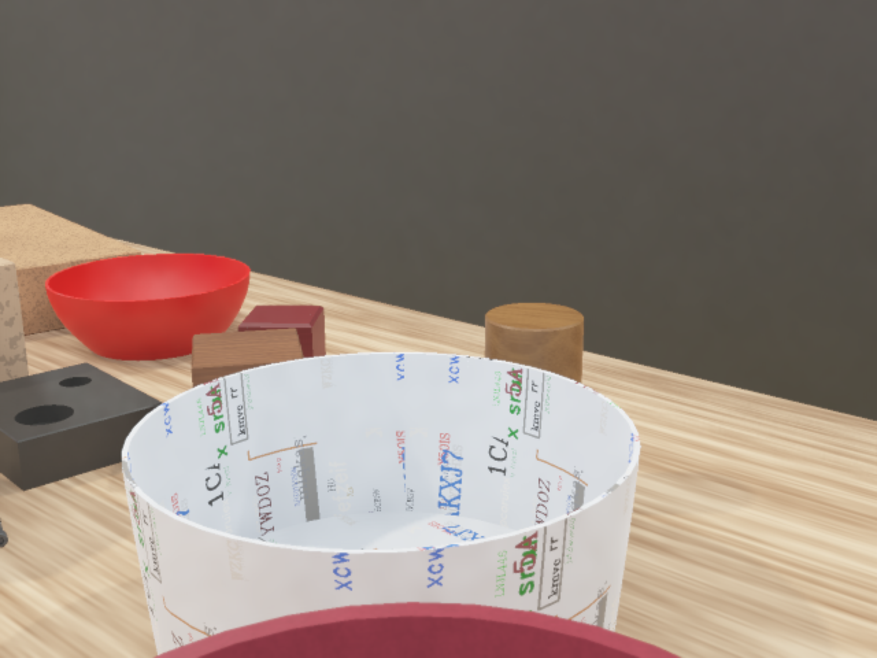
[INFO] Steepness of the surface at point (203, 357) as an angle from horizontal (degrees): 0
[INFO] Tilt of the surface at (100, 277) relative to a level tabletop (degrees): 74
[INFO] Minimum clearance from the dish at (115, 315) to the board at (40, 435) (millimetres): 39
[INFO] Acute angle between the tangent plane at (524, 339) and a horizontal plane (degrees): 90
